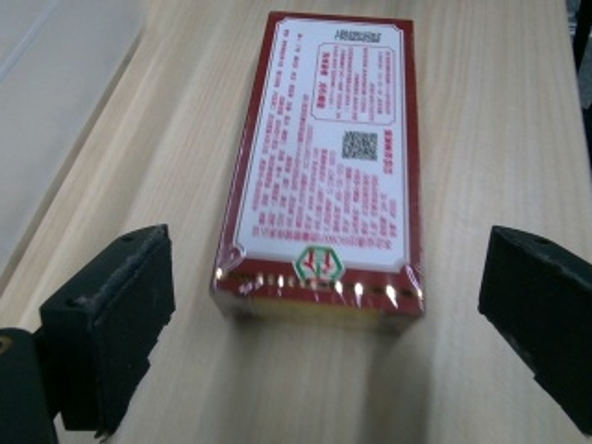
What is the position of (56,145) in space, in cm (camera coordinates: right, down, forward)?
(-8.7, -2.8, 14.4)

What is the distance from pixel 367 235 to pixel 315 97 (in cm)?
5.5

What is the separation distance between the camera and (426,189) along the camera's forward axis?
15.3 cm

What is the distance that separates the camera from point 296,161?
5.05 inches

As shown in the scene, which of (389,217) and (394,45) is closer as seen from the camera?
(389,217)

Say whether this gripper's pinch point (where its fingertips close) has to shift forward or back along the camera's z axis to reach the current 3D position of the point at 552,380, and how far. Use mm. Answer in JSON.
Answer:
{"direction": "back", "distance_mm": 38}

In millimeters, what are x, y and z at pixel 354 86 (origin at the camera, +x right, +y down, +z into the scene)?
(21, -48, 143)

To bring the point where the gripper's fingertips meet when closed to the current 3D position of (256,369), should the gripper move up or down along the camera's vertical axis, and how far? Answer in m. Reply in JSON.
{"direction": "down", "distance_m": 0.038}

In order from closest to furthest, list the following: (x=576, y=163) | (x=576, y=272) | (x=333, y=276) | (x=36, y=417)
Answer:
(x=36, y=417)
(x=576, y=272)
(x=333, y=276)
(x=576, y=163)

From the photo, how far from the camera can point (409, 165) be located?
12.7 cm

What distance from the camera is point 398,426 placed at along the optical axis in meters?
0.116

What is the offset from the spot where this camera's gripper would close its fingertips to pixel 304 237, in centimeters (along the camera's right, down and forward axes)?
(-0.6, -0.3, 0.3)

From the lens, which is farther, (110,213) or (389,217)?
(110,213)

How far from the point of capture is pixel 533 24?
0.642ft

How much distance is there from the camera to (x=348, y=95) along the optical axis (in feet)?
0.463

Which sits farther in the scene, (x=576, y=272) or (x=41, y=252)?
(x=41, y=252)

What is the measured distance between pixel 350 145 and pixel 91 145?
0.106 metres

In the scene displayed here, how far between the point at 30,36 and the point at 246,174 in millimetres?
76

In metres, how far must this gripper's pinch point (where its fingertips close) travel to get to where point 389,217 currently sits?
0.022

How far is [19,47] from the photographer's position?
0.380 ft

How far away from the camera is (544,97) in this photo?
0.175 metres

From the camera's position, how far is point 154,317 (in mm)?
83

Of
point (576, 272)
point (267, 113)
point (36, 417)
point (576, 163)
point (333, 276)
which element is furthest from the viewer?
point (576, 163)

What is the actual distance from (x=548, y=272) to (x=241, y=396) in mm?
88

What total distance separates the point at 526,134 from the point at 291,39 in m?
0.103

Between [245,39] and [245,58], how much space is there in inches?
0.51

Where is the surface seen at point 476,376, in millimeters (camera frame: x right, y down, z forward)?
(55, 47, 123)
